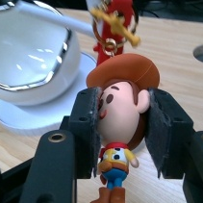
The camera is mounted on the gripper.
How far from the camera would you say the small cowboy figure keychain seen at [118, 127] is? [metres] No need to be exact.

Approximately 0.09 metres.

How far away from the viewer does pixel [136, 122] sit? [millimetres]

96 millimetres or so.

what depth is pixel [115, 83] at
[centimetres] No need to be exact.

It's about 11 centimetres away.

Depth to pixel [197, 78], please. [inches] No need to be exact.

Looks like 11 inches.

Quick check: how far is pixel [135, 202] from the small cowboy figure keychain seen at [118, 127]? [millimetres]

Estimated: 133 millimetres.

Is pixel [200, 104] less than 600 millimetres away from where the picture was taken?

yep

